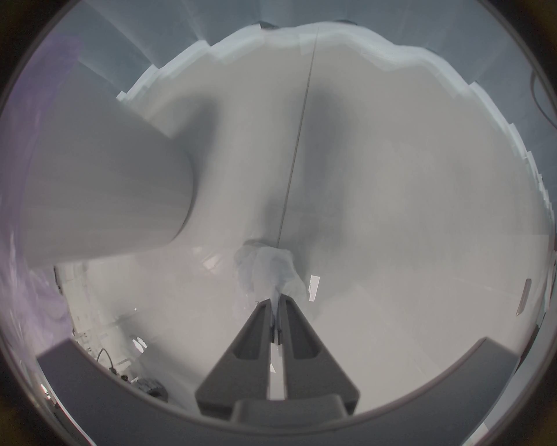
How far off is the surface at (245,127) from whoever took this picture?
18.9cm.
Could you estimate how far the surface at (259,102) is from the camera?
18.8cm.
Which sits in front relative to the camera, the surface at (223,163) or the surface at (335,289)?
The surface at (335,289).
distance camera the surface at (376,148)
15.7cm.
